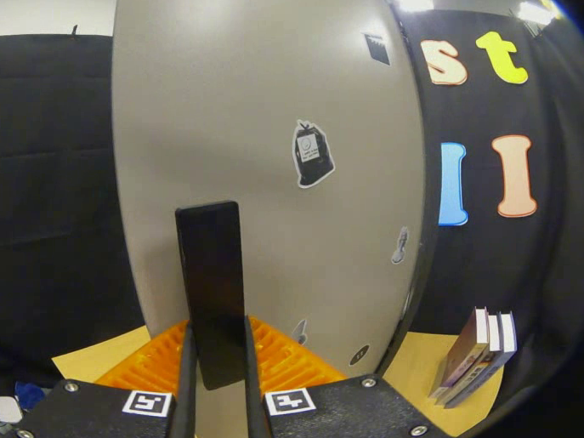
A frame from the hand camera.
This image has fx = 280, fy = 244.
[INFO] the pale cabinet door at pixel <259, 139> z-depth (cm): 15.4
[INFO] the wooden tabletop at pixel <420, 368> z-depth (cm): 58.9
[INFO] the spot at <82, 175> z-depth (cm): 83.3
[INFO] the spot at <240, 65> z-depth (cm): 13.7
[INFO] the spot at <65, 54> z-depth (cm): 66.7
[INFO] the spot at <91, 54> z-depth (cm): 76.5
